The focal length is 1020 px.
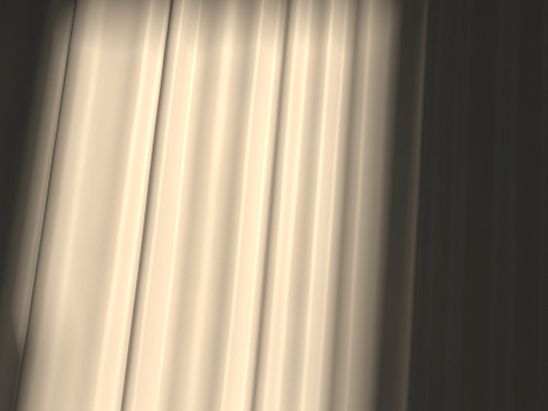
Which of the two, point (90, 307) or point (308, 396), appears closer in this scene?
point (308, 396)

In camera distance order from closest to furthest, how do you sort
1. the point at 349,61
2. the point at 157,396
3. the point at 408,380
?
the point at 408,380 → the point at 157,396 → the point at 349,61

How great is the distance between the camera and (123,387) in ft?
16.7

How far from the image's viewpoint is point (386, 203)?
5110 millimetres

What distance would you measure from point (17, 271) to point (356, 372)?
191 centimetres

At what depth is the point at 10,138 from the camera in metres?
5.67

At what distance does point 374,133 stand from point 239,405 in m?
1.53

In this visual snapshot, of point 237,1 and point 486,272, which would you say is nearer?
point 486,272

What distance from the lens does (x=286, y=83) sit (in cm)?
539

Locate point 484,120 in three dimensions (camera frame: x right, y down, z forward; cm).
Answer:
(105, -41, 512)

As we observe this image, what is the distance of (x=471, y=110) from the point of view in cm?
518

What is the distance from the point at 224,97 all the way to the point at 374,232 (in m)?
1.11

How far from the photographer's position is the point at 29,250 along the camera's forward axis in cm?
546

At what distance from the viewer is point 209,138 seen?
5.39 m

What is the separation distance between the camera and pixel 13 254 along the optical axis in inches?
212

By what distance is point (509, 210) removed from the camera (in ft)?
16.2

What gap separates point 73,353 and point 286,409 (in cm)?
116

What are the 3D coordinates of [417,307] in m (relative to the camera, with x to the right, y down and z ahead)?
(0.68, 0.48, 4.78)

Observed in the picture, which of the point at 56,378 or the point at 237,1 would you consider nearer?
the point at 56,378

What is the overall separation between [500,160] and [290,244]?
111cm

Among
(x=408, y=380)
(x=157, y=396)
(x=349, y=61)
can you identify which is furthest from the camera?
(x=349, y=61)

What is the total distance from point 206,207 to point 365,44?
118cm

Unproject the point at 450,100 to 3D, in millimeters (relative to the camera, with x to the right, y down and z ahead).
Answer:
(888, -524, 5200)
